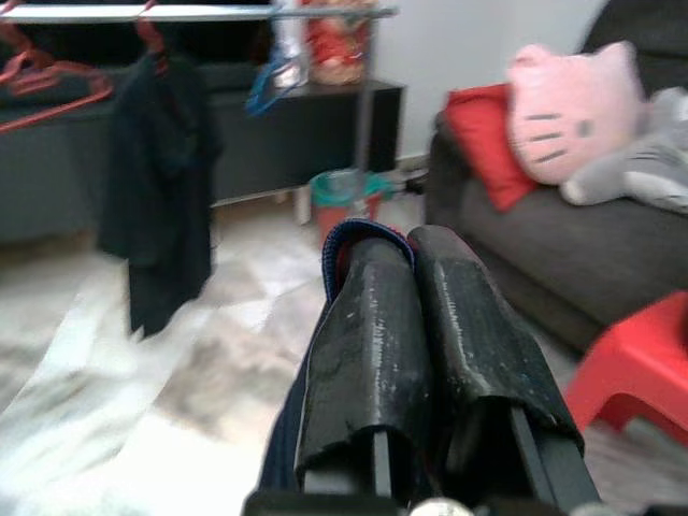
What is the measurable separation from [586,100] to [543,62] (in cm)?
13.2

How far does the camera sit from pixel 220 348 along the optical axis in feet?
3.768

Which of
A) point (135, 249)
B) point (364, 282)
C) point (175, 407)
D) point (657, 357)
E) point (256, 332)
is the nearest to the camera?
point (364, 282)

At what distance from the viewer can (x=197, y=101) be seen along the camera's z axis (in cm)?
93.0

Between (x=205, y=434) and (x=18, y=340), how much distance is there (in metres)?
0.632

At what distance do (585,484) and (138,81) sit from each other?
864 mm

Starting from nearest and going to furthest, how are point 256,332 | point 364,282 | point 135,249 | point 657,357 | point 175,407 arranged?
point 364,282 < point 657,357 < point 135,249 < point 175,407 < point 256,332

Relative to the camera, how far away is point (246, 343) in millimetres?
1167

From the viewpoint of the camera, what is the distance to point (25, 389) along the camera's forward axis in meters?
1.019

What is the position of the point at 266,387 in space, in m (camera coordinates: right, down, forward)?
(-0.187, 0.327, 1.041)

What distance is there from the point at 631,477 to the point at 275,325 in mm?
885

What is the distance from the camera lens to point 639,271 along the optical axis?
885 millimetres

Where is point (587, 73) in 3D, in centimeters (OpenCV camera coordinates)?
(57.5, -41.8, 103.0)

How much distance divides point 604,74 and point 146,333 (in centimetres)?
125.1

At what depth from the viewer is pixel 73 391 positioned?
101.6 centimetres

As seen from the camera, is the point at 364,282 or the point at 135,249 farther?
the point at 135,249

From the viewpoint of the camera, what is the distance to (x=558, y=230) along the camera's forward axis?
3.324 ft

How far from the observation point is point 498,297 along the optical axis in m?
0.070

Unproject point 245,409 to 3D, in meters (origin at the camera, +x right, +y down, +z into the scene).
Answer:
(-0.224, 0.360, 0.989)

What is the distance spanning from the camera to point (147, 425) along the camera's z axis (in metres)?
0.947

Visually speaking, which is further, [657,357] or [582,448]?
[657,357]

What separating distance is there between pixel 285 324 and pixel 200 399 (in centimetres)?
31.6

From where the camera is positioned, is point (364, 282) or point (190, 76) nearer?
point (364, 282)
